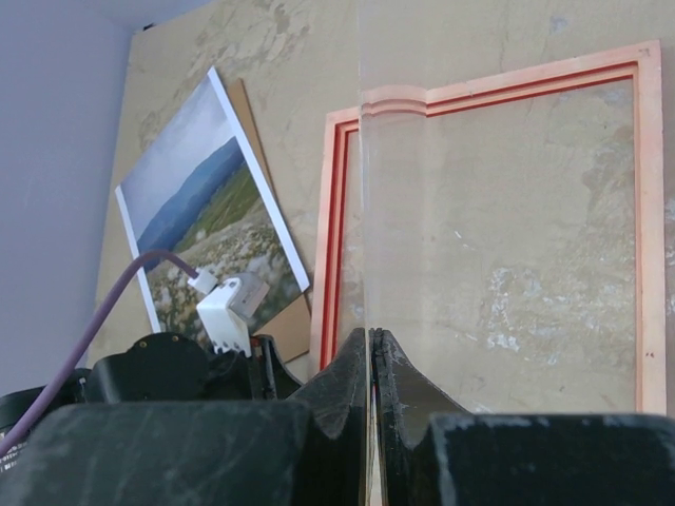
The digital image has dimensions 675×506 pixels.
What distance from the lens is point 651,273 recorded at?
335 millimetres

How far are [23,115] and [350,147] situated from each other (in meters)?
0.57

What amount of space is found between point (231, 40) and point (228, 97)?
9.4cm

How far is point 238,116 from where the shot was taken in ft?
2.16

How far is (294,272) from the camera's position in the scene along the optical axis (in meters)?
0.56

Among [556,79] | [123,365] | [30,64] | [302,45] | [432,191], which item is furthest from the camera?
[30,64]

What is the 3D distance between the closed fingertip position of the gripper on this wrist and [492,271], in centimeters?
29.7

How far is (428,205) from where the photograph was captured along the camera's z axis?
0.46 metres

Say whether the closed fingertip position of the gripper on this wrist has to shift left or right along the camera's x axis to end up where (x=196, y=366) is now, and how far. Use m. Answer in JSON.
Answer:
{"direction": "left", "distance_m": 0.111}

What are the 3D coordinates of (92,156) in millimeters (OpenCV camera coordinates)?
(-433, -171, 853)

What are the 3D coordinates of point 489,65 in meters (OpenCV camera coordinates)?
(0.151, -0.185, 0.441)

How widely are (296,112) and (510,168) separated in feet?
0.97

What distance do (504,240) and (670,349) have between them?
0.514ft

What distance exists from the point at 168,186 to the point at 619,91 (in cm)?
62.6

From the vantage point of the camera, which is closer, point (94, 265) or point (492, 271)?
point (492, 271)

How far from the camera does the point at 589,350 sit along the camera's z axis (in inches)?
14.01

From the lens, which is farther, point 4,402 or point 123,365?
point 4,402

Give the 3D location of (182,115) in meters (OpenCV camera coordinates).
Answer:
(-0.239, -0.215, 0.740)

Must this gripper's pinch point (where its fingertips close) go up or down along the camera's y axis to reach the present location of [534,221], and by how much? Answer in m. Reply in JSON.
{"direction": "up", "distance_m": 0.056}

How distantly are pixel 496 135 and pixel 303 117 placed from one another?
258 millimetres

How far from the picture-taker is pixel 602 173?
0.37 metres

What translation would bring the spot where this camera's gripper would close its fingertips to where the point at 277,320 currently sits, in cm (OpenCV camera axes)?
(-8.3, 5.5, 41.8)

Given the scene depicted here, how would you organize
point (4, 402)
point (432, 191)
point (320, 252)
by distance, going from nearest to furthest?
point (4, 402)
point (432, 191)
point (320, 252)

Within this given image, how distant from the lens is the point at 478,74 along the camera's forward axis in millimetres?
447

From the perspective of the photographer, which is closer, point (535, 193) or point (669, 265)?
point (669, 265)

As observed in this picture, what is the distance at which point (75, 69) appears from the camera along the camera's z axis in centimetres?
82.9

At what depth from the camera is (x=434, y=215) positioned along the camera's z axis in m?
0.46
